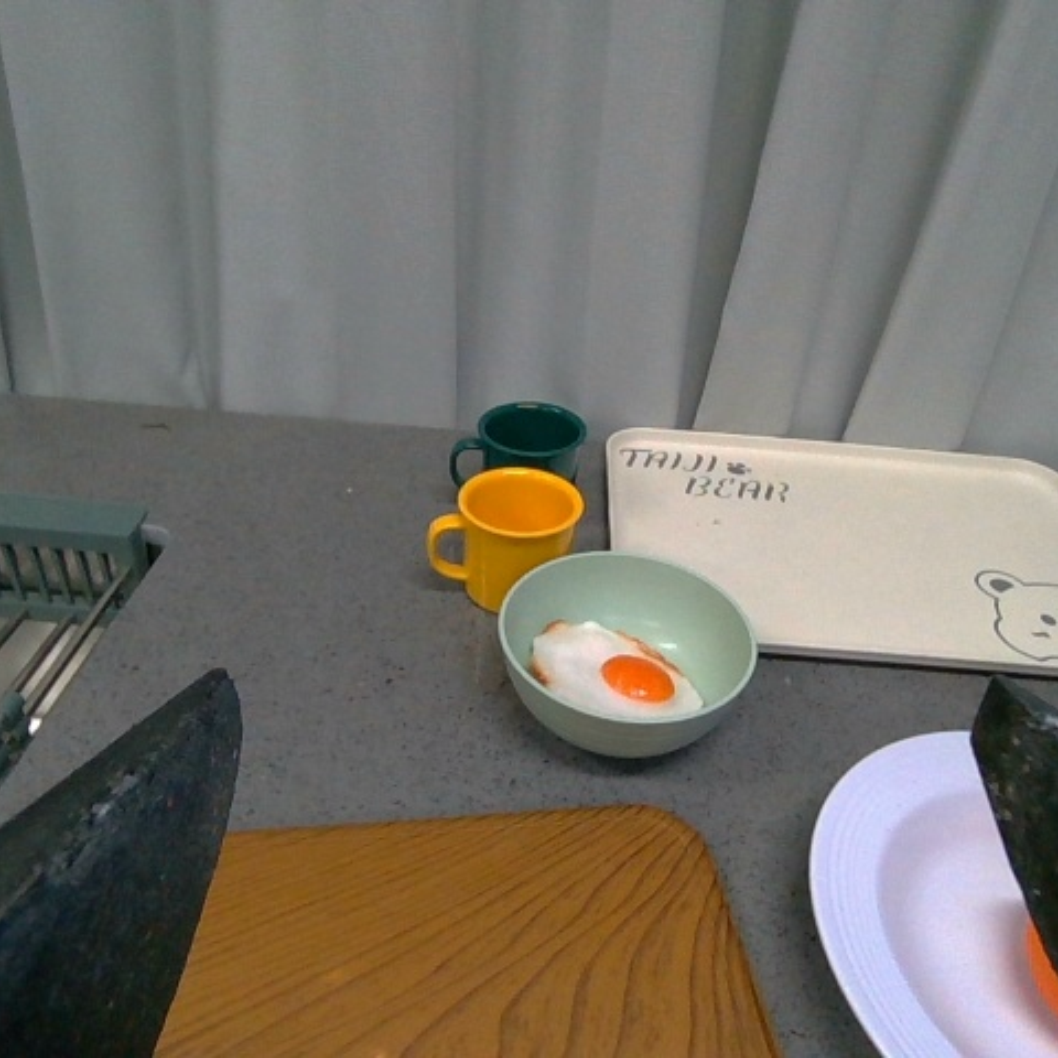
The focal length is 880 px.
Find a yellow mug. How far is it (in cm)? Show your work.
Position in the image: (516, 516)
Endpoints: (462, 581), (552, 474)
Size in the image = √((552 - 462)² + (581 - 474)²) = 140 px
True size ≈ 9.0 cm
Distance = focal length · true size / size in the image = 880 · 9.0 / 140 = 56.6 cm
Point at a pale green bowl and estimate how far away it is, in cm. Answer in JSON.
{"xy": [655, 600], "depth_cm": 51.5}
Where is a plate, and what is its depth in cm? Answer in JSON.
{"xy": [920, 904], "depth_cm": 39.1}
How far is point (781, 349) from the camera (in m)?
0.702
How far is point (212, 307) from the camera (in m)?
0.735
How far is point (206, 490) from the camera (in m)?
0.671
